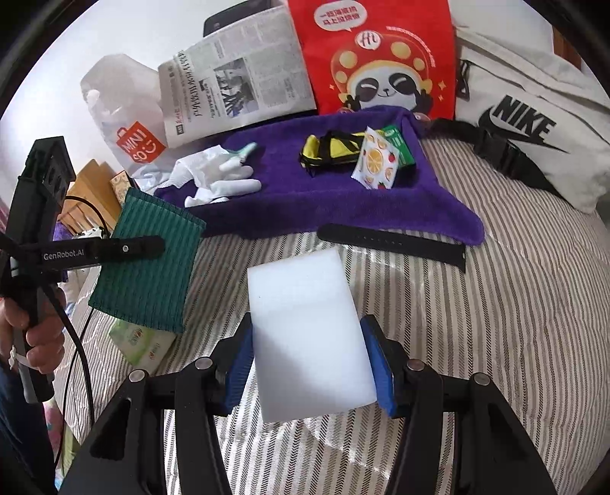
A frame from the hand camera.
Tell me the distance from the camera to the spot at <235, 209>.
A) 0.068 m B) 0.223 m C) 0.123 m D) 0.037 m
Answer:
B
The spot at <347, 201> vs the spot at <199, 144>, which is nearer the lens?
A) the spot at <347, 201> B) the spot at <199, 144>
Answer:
A
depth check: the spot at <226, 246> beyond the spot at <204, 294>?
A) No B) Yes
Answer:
B
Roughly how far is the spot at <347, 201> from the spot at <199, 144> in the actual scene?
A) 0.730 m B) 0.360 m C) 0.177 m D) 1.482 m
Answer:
B
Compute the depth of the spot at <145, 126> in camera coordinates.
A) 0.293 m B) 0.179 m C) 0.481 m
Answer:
A
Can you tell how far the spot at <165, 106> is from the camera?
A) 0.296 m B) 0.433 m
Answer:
A
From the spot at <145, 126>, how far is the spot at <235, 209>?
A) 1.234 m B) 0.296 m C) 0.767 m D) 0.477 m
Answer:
B
